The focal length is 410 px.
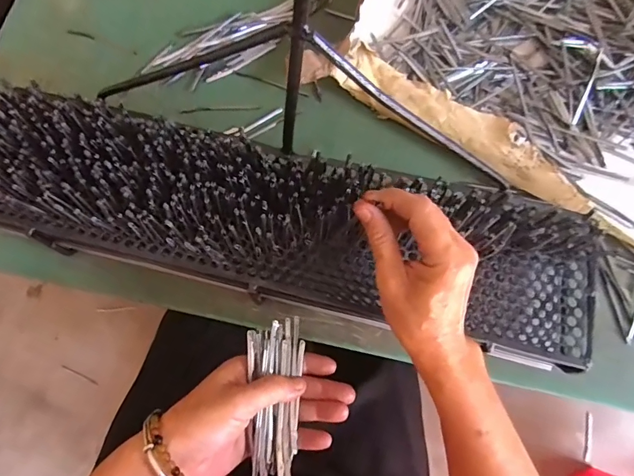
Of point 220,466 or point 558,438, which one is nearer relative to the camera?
point 220,466

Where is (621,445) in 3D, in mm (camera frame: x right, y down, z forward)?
(717, 491, 1030)

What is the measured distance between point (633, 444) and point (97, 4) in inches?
55.10

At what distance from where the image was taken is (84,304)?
0.991 metres

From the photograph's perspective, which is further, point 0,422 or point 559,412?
point 559,412

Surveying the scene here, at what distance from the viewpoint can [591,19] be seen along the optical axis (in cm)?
56.2

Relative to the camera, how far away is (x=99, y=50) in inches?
20.54

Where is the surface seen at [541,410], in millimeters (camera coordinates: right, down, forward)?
(554, 430, 1071)

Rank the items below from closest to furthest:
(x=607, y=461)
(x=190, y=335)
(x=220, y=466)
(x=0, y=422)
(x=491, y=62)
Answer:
(x=220, y=466)
(x=190, y=335)
(x=491, y=62)
(x=0, y=422)
(x=607, y=461)

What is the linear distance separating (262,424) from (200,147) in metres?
0.236

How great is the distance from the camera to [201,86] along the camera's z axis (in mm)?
527

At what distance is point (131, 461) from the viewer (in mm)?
270

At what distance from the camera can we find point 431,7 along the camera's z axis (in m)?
0.578

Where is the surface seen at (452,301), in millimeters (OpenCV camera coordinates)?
(88, 42, 278)

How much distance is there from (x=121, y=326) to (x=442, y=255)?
0.967 m

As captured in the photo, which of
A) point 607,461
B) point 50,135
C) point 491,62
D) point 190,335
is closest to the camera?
point 50,135

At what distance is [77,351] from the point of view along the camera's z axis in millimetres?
993

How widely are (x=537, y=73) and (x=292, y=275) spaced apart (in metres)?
0.428

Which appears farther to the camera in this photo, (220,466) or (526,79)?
(526,79)

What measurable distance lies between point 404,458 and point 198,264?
0.306 metres

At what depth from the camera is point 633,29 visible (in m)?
0.557

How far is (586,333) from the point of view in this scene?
1.255ft

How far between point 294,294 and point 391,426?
20.8 cm
